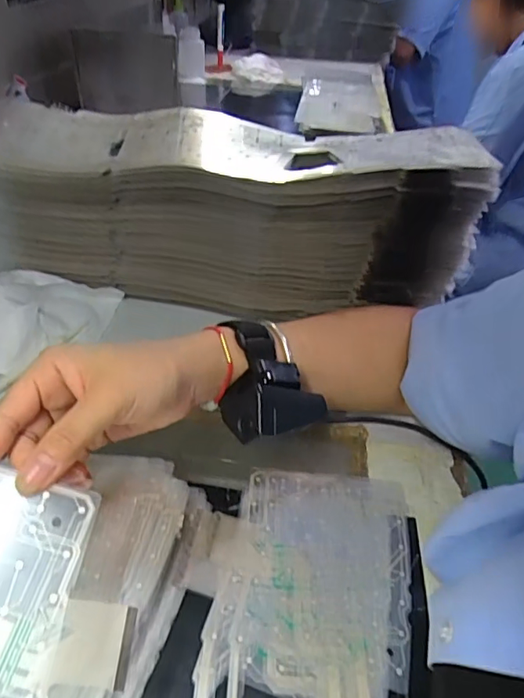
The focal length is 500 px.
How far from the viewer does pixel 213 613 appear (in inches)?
11.67

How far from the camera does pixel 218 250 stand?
0.472 meters

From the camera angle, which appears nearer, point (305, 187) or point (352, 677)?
point (352, 677)

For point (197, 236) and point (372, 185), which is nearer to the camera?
point (372, 185)

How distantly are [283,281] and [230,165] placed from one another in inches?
4.43

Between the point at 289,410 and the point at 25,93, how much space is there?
2.033 ft

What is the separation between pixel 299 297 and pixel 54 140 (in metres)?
0.268

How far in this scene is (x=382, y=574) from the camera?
32.3 cm

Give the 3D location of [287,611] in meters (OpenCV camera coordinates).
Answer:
(0.015, 0.157, 0.302)

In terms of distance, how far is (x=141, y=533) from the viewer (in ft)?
0.980

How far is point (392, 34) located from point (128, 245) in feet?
4.871

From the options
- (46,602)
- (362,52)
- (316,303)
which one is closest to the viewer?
(46,602)

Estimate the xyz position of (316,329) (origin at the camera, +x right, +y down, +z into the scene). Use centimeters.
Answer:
(3.8, -1.4, 36.0)

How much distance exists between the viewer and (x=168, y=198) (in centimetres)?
44.5

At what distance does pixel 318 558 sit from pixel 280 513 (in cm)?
3.8

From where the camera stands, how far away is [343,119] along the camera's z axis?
0.856 meters

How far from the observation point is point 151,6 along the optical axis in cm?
125.7

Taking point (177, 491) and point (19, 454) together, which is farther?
point (177, 491)

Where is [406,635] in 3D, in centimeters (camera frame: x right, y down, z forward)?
(8.4, 16.6, 29.7)

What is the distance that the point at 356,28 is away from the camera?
1540 millimetres

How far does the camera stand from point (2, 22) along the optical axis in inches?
30.77

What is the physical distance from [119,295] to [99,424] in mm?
294

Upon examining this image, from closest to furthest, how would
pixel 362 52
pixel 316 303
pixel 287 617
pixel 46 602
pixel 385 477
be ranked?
pixel 46 602
pixel 287 617
pixel 385 477
pixel 316 303
pixel 362 52
